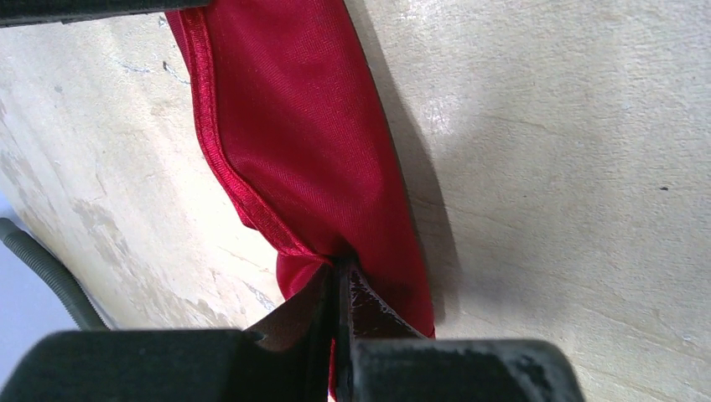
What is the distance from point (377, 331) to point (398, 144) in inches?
2.49

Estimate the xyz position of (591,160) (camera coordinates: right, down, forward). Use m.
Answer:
(0.060, -0.011, 0.093)

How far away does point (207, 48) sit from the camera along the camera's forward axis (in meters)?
0.128

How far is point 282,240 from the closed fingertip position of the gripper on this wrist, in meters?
0.026

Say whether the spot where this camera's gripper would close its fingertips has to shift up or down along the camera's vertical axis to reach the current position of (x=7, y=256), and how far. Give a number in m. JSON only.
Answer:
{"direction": "down", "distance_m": 0.044}

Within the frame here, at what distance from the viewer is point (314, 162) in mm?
126

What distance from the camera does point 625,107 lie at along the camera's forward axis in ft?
0.275

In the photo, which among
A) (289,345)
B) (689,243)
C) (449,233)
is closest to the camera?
(289,345)

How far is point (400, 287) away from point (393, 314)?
0.040 metres

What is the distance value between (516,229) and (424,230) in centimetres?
3.2

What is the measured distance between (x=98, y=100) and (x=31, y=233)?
0.386 m

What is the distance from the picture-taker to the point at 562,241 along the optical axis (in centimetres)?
10.7

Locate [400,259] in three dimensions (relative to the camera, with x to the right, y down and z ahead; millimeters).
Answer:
(14, 19, 128)

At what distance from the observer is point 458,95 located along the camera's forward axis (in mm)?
103

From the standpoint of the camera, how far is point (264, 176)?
5.48 inches

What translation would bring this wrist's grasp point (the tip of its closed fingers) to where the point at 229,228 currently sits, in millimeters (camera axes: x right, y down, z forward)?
(-66, -12, 52)

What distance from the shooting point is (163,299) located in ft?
1.032

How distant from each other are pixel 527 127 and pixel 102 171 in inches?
10.94

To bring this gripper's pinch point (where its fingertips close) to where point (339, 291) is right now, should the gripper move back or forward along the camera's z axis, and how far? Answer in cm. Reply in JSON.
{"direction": "back", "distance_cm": 2.9}

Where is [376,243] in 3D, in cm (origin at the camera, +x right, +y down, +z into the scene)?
(0.5, 1.3, 12.6)

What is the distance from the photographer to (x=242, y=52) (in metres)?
0.122

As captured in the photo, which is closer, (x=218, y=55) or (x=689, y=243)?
(x=689, y=243)

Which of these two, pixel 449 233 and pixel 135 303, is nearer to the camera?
pixel 449 233

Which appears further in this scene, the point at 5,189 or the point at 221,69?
the point at 5,189

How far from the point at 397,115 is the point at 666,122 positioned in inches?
2.67

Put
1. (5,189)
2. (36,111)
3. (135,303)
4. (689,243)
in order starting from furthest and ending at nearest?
(5,189)
(135,303)
(36,111)
(689,243)

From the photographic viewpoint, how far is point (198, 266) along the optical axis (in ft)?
0.804
